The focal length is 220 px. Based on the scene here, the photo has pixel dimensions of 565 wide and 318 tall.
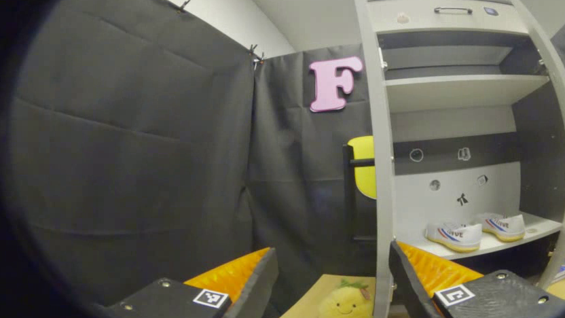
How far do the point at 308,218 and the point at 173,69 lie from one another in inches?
38.00

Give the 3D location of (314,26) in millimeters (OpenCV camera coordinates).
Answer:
(284, -1753, 2078)

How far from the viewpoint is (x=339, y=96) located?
96.9cm

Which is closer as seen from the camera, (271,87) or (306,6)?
(271,87)

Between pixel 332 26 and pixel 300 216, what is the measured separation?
2.328 meters

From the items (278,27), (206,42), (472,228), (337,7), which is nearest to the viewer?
(472,228)

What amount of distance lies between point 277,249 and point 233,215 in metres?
0.284

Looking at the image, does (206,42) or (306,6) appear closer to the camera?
(206,42)

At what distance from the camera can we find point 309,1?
167.3 cm

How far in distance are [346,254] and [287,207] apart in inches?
14.63

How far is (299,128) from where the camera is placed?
1055 millimetres

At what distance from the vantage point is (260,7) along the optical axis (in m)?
1.818

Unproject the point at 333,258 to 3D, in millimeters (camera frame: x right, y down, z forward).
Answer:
(206, 531, 895)

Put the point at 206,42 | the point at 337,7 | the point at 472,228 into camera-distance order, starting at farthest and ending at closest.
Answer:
the point at 337,7
the point at 206,42
the point at 472,228

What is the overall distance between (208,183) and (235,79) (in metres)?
0.653

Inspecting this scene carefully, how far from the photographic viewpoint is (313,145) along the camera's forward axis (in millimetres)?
1005

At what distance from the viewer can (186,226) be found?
0.787m

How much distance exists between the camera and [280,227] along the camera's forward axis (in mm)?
1017

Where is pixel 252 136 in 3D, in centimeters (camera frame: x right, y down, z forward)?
(-16.3, -13.6, 116.6)

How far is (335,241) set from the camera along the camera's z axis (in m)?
0.899

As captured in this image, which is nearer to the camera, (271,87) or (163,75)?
(163,75)

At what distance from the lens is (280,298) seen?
37.31 inches

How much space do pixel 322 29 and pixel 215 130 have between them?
206.7 cm
